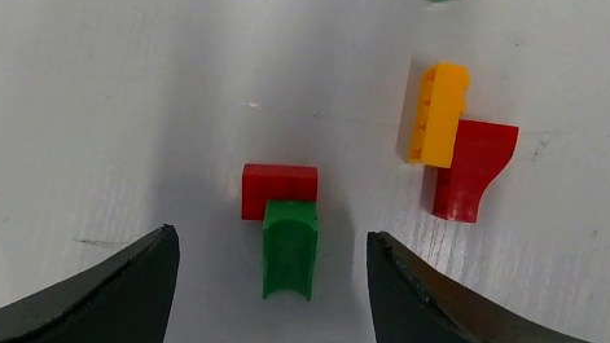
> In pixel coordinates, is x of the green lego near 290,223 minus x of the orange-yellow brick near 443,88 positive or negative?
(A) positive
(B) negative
B
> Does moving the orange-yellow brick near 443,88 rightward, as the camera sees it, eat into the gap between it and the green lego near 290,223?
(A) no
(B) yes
A
